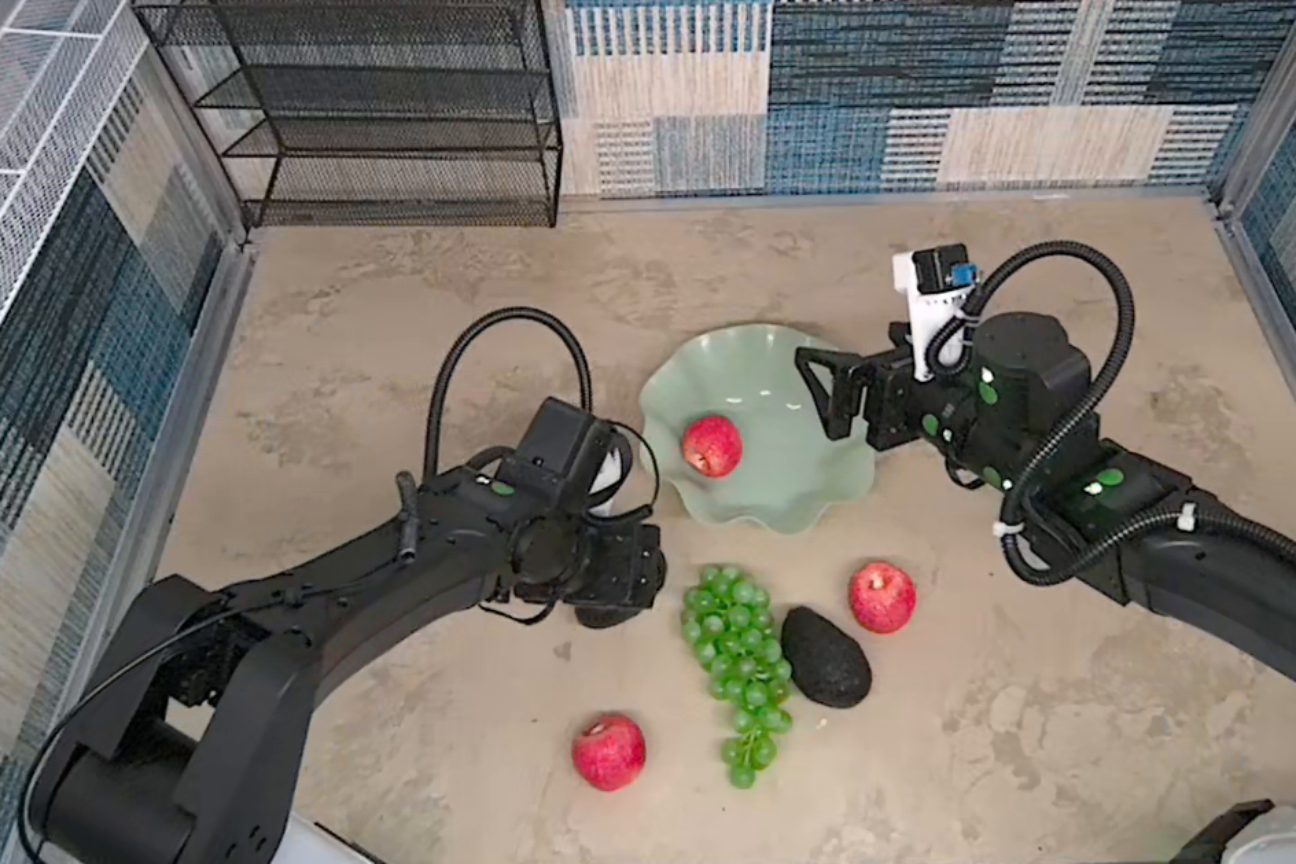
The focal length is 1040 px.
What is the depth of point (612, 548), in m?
0.814
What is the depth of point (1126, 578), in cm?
60.0
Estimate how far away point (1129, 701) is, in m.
0.864
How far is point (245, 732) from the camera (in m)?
0.443
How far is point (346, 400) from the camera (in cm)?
106.8
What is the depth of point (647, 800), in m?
0.824
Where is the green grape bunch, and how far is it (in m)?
(731, 628), 0.868 m
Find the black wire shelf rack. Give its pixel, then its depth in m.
(345, 70), 1.125 m
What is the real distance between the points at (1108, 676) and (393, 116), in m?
0.915
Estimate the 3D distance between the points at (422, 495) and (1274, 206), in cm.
102.5
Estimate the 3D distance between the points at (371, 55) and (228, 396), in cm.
38.6
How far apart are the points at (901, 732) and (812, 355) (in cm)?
33.1
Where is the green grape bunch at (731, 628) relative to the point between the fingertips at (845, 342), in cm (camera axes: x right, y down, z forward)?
-9.0, 23.9, 3.8
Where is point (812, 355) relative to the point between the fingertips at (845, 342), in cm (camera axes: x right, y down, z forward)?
-3.2, 0.7, -5.1
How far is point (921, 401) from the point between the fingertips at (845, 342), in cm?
11.4
